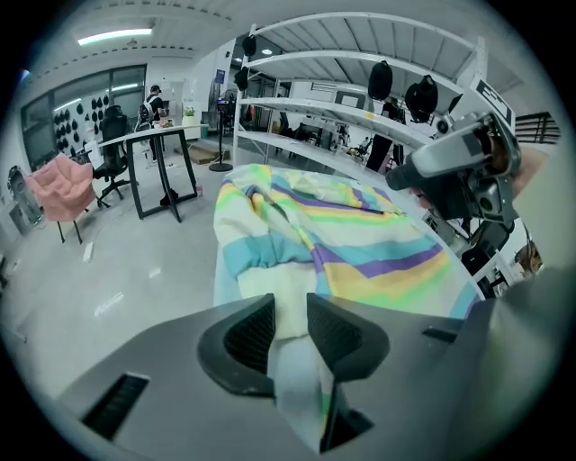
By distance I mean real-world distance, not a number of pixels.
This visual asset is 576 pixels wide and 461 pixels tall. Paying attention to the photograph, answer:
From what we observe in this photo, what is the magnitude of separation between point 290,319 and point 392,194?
1.023m

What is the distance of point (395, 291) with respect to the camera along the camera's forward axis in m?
0.136

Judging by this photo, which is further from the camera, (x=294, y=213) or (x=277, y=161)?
(x=277, y=161)

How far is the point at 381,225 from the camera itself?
26.2 centimetres

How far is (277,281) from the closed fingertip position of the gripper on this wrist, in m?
0.021

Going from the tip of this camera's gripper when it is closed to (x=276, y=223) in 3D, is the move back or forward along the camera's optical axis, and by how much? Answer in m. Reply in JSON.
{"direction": "forward", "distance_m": 0.052}

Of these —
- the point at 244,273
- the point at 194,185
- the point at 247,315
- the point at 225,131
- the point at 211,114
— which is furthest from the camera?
the point at 225,131

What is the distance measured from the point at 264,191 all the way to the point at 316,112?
1554 mm

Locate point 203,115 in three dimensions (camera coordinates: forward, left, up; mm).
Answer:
(2762, 2369, 3180)

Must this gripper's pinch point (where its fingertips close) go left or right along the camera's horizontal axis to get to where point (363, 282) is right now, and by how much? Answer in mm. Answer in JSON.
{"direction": "right", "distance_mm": 76}

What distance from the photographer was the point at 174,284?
0.641 m

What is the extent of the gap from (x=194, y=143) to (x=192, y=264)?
11.823 ft

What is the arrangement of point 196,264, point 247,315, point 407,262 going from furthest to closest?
point 196,264, point 407,262, point 247,315

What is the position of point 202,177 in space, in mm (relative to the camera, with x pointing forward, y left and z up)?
(1713, 1258, 746)

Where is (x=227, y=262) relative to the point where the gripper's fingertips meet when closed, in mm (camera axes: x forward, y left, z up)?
(18, 70, 19)

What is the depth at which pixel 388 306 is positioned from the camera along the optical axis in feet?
0.425

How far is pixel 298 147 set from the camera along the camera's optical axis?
3.464ft

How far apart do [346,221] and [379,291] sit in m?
0.140

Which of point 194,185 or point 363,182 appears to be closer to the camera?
point 363,182

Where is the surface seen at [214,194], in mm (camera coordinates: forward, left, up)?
(1434, 855, 405)

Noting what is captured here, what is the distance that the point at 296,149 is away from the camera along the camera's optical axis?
105.2 cm

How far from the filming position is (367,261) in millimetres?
167

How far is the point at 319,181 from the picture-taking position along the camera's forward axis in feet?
1.013

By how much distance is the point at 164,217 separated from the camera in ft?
3.281

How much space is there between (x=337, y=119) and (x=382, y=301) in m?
1.678

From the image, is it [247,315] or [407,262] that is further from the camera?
[407,262]

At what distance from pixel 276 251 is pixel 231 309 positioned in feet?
0.219
